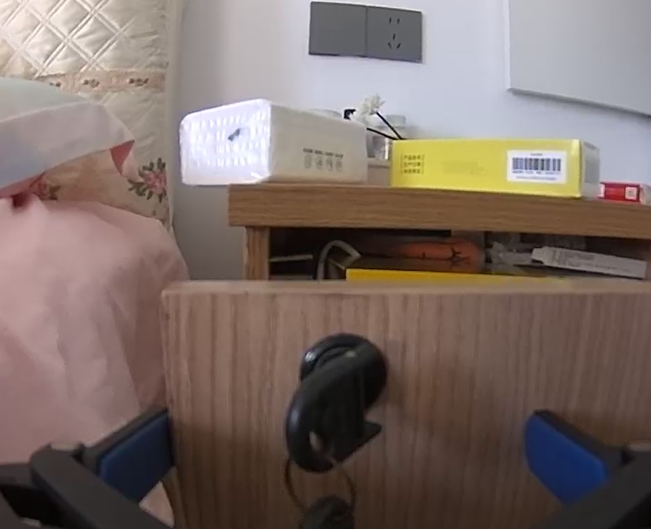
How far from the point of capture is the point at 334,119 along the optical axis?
0.400 m

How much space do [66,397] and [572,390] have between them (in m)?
0.187

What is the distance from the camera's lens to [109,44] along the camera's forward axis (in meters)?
0.560

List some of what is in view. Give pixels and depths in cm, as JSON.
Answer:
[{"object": "yellow box", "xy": [486, 169], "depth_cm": 36.3}, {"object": "black key", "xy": [339, 407], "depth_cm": 12.2}, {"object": "wooden nightstand drawer", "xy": [578, 372], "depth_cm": 13.7}]

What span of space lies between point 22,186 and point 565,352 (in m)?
0.373

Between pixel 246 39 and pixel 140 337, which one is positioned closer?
pixel 140 337

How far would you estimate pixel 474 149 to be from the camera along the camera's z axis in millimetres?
369

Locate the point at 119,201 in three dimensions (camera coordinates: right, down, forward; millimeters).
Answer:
(-240, -75, 583)

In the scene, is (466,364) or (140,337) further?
(140,337)

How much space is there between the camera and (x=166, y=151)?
24.45 inches

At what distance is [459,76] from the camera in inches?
29.76

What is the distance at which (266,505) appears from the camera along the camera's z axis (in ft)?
0.445

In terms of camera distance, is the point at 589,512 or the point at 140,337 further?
the point at 140,337

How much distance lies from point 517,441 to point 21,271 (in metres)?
0.225

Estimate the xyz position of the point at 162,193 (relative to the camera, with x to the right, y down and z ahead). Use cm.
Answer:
(-19.8, -8.7, 61.8)

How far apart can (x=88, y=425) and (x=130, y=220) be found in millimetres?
321

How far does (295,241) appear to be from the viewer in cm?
36.5

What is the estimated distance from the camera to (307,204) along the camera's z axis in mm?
308
